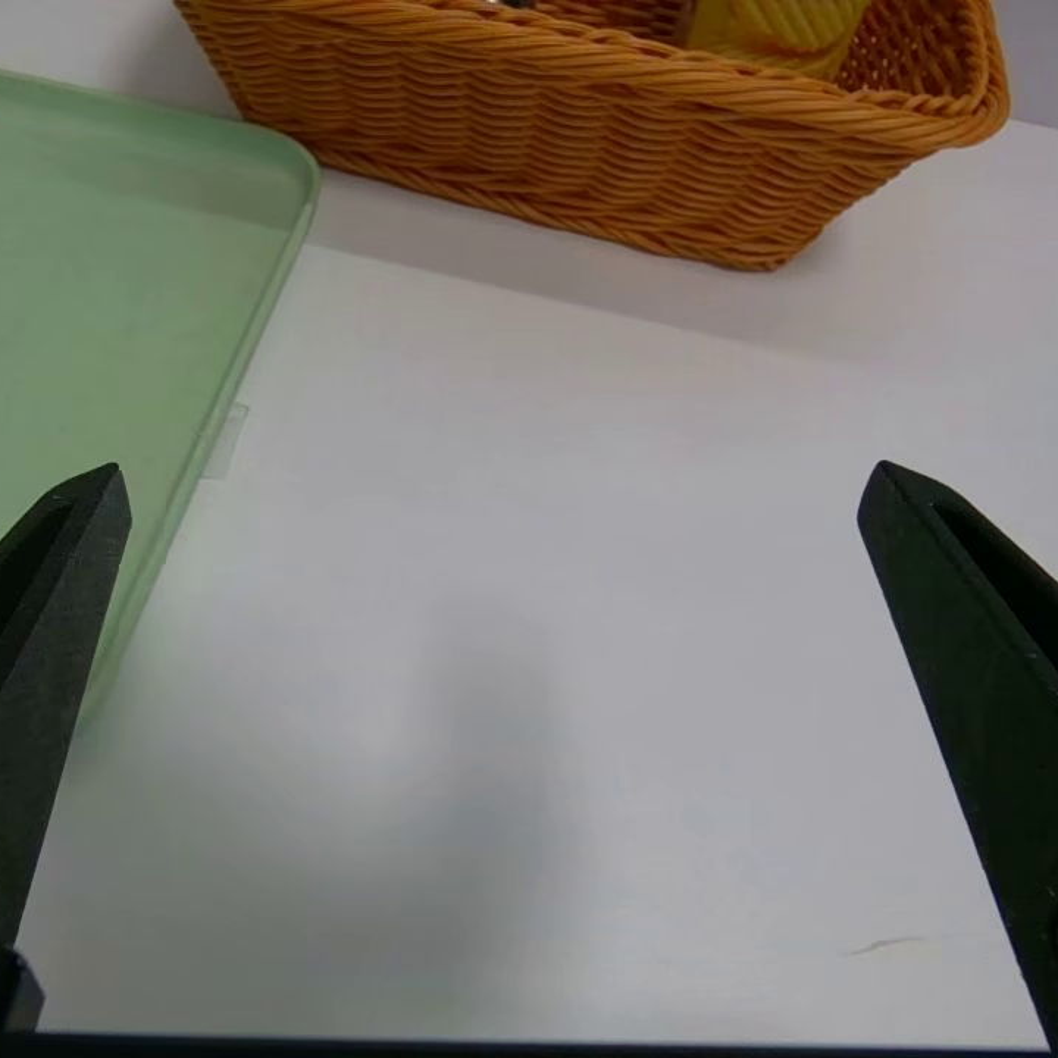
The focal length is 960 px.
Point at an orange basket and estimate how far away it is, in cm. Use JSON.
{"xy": [678, 152], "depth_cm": 31.8}
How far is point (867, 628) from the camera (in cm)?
27.9
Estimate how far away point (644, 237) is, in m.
0.36
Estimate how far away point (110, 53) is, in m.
0.41
